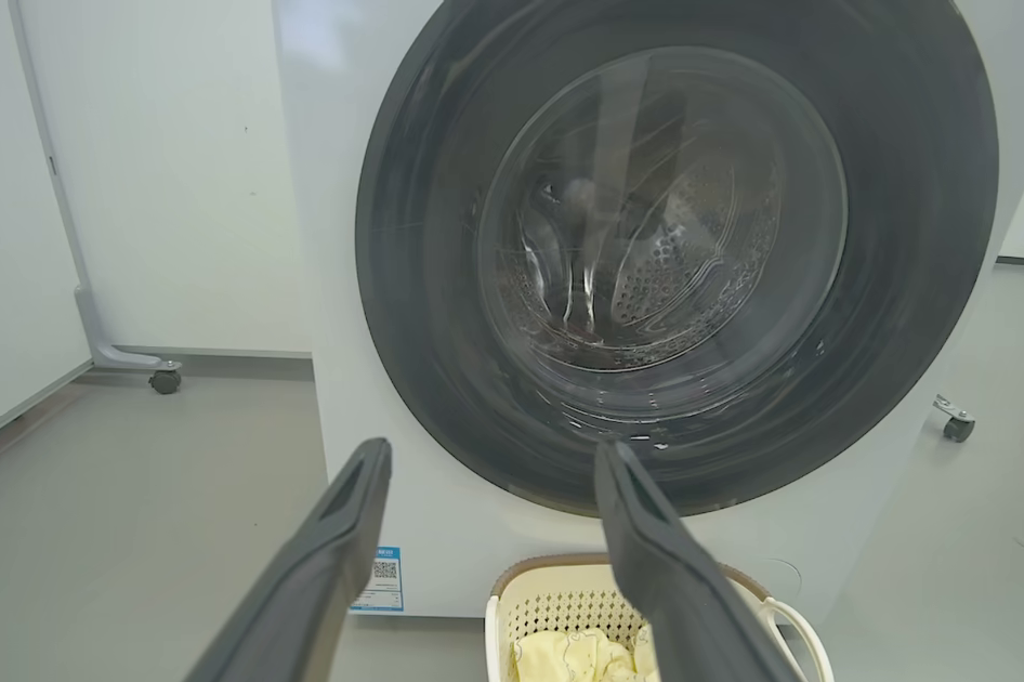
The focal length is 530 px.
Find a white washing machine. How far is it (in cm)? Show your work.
Location: (658, 201)
Opposite edges: (312, 309), (963, 309)
Size in the image = 963 - 312 = 651 px
Physical size ≈ 51.9 cm
Distance = focal length * physical size / size in the image = 530 * 51.9 / 651 = 42.3 cm
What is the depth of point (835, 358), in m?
0.448
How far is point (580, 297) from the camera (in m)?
0.503
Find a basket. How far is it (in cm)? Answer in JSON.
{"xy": [558, 593], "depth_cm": 57.6}
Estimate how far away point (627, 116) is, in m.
0.407
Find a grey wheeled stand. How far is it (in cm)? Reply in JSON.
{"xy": [961, 420], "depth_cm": 108.2}
